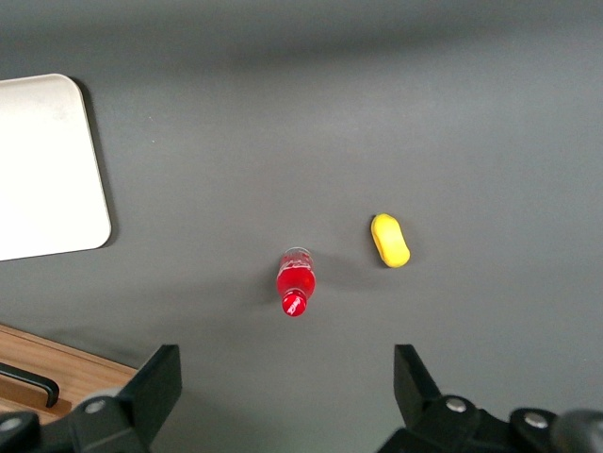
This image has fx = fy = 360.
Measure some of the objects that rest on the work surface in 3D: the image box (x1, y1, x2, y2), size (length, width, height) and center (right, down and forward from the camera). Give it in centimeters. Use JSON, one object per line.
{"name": "red bottle", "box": [276, 247, 316, 317], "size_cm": [4.8, 4.1, 18.5], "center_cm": [-0.7, 6.5, 50.2]}
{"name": "yellow object", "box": [371, 213, 411, 268], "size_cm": [8.1, 4.2, 5.1], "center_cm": [13.3, 1.9, 56.3]}

